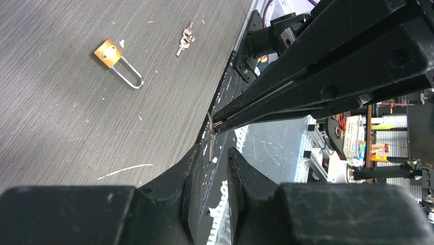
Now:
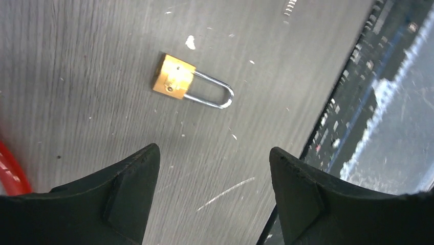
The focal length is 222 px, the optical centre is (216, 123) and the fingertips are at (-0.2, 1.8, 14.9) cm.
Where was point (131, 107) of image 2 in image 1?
[72, 61]
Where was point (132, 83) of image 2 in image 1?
[79, 47]
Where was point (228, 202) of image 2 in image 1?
[127, 181]
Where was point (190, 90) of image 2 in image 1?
[116, 68]
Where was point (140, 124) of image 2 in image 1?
[75, 75]
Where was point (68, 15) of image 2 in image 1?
out of view
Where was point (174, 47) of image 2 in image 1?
[111, 41]
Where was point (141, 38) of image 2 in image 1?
[92, 30]
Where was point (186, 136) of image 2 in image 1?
[105, 100]
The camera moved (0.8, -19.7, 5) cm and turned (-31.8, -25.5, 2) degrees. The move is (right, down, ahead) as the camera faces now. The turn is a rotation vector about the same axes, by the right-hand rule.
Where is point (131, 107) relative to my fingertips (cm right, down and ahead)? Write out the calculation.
Same point in image 1: (72, 61)
Lens distortion: small
With the camera's turn undone = (72, 61) rotated by (31.8, 25.5, -2) degrees = (159, -80)
Disparity in y = -80 − 107 = -187 px
Pixels from centre = -80 − 123 = -203 px
Depth = (focal length × move down − pixels from centre × move ahead) ÷ disparity = (222 × (-19.7) − (-203) × 5) ÷ (-187) = (-4373.4 − (-1015)) ÷ (-187) = -3358.4 ÷ (-187) = 18.0 cm
Right of the camera = (x − centre x) × depth ÷ focal length = (131 − 216) × 18.0 ÷ 222 = -6.9 cm
Down from the camera = (y − centre y) × depth ÷ focal length = (107 − 123) × 18.0 ÷ 222 = -1.3 cm
From the fingertips = (right, down, depth) − fingertips = (-6.9, -1.3, 18.0) − (-0.2, 1.8, 14.9) = (-6.7, -3.1, 3.1) cm
Between the fingers? no
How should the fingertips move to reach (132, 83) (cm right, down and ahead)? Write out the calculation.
Same point in image 1: (79, 47)
Lens distortion: small
With the camera's turn undone = (79, 47) rotated by (31.8, 25.5, -2) degrees = (161, -104)
Disparity in y = -104 − 83 = -187 px
Pixels from centre = -104 − 123 = -227 px
Depth = (focal length × move down − pixels from centre × move ahead) ÷ disparity = (222 × (-19.7) − (-227) × 5) ÷ (-187) = (-4373.4 − (-1135)) ÷ (-187) = -3238.4 ÷ (-187) = 17.3 cm
Right of the camera = (x − centre x) × depth ÷ focal length = (132 − 216) × 17.3 ÷ 222 = -6.5 cm
Down from the camera = (y − centre y) × depth ÷ focal length = (83 − 123) × 17.3 ÷ 222 = -3.1 cm
From the fingertips = (right, down, depth) − fingertips = (-6.5, -3.1, 17.3) − (-0.2, 1.8, 14.9) = (-6.3, -4.9, 2.4) cm
Between the fingers? no
